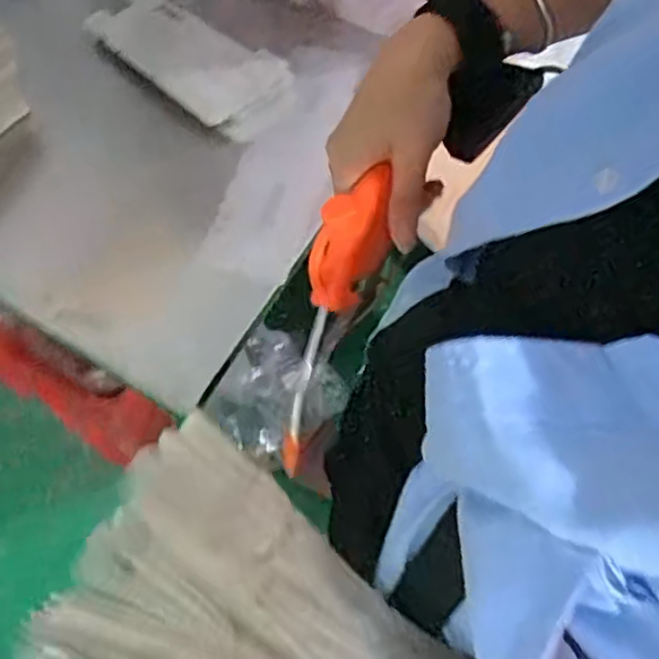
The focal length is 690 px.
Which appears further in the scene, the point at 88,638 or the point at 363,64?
the point at 363,64

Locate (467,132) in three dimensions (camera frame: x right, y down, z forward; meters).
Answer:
(0.087, -0.127, 0.441)

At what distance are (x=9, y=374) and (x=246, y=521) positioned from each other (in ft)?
2.83

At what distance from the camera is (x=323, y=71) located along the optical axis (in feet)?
3.08

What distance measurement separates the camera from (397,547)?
0.44 meters

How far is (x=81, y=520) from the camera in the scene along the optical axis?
4.466 ft

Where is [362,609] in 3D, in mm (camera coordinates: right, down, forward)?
(16, 163, 446)

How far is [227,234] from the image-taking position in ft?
2.65

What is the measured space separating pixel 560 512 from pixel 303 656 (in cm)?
24.4

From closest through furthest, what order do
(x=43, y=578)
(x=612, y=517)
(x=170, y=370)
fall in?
(x=612, y=517) < (x=170, y=370) < (x=43, y=578)

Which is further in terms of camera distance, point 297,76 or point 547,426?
point 297,76

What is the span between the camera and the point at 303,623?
1.399ft

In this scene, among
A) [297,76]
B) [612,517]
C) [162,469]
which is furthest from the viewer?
[297,76]

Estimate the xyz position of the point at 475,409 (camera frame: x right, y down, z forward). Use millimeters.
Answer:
(48, 25, 248)

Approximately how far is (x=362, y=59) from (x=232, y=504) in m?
0.73

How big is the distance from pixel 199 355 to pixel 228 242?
0.450 feet

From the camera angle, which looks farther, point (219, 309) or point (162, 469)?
point (219, 309)

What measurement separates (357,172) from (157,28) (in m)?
0.68

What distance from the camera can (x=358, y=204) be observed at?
0.38 meters

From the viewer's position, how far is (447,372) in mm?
261

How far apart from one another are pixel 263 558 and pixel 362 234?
8.20 inches

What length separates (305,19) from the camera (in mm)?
1041

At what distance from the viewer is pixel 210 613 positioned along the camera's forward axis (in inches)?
15.77
